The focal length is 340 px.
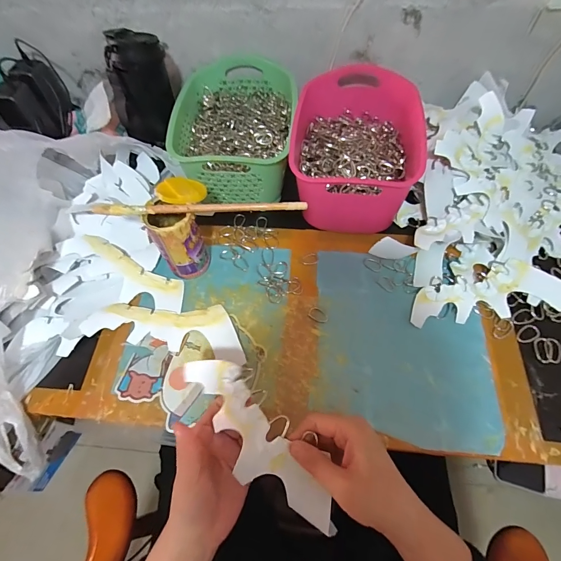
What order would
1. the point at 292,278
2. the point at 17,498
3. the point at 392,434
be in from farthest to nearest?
1. the point at 17,498
2. the point at 292,278
3. the point at 392,434

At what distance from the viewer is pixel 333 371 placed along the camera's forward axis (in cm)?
45.3

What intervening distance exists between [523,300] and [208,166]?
0.521 m

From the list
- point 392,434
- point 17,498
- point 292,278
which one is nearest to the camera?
point 392,434

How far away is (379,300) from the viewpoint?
0.498 m

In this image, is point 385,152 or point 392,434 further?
point 385,152

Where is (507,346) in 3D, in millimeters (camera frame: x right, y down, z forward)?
(307, 89, 465)

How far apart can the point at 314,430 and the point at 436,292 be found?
0.285 metres

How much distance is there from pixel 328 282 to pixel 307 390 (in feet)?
0.528

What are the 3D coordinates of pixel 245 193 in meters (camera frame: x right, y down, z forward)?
(-0.056, -0.138, 0.546)

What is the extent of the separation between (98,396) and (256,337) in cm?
21.9

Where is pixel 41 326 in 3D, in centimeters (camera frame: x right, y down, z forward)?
(-33.4, 6.5, 48.0)

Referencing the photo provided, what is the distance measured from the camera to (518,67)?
1.928 ft

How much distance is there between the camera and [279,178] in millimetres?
553

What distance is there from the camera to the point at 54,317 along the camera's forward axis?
19.11 inches

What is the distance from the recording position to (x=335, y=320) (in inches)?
19.03

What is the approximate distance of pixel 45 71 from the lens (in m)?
0.621

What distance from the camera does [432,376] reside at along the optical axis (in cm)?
45.2

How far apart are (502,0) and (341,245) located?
43.6cm

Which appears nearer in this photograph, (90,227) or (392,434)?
(392,434)

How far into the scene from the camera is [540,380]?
0.442 m

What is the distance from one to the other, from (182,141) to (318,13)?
0.301 m

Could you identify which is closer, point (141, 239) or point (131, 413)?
point (131, 413)
